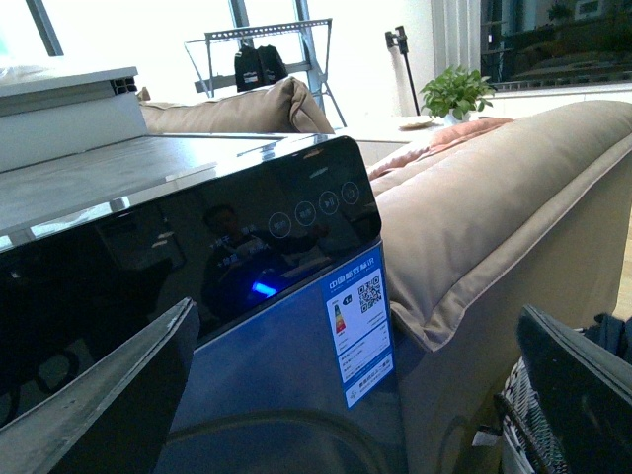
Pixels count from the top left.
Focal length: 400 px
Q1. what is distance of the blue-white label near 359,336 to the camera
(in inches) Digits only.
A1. 13.6

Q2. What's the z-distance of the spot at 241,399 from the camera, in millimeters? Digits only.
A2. 273

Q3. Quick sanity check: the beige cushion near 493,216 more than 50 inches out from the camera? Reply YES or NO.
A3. NO

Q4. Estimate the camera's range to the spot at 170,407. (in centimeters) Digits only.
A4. 8.8

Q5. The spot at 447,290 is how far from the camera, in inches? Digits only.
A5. 17.5

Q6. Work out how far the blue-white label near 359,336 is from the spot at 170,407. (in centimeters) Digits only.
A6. 27.1

